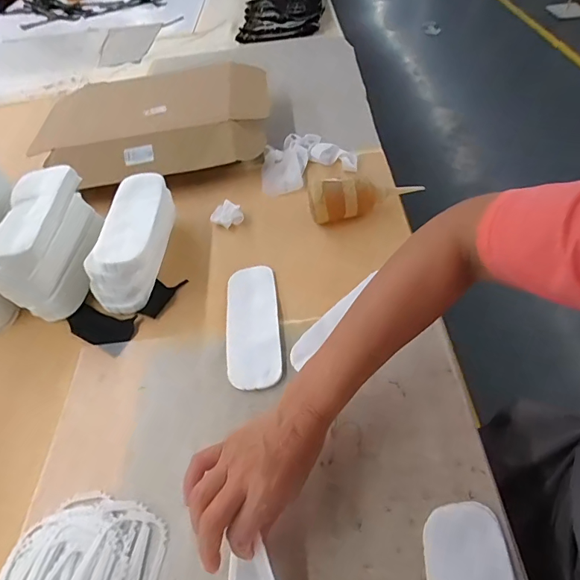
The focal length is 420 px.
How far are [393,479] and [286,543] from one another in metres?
0.114

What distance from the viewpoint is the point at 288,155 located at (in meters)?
0.732

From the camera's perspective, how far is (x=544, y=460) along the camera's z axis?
1.555 ft

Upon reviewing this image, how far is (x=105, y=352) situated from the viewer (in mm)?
559

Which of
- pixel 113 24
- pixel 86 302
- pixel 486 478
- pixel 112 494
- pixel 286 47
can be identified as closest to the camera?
pixel 486 478

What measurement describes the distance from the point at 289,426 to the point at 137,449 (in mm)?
198

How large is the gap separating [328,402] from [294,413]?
32 millimetres

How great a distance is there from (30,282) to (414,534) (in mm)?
523

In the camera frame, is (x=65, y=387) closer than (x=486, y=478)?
No

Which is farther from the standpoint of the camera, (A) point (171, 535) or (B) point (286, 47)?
(B) point (286, 47)

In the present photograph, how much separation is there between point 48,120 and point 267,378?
2.261 ft

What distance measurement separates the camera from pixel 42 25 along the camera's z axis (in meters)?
1.460

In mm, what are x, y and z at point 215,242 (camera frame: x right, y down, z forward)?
(-115, -75, 667)

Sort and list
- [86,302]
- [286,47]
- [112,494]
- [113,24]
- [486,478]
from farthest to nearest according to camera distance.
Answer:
[113,24] → [286,47] → [86,302] → [112,494] → [486,478]

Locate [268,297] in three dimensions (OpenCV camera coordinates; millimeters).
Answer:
(-28, 10, 566)

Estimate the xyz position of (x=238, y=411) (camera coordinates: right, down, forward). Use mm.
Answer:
(-56, 135, 480)

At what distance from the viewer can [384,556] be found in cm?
36.9

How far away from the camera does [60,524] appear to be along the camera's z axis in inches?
16.84

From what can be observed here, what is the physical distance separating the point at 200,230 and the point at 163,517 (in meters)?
0.419

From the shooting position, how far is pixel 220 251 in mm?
653

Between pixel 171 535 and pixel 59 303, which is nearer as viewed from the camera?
pixel 171 535

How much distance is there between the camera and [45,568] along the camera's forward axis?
40.5 cm

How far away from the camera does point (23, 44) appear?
4.618ft
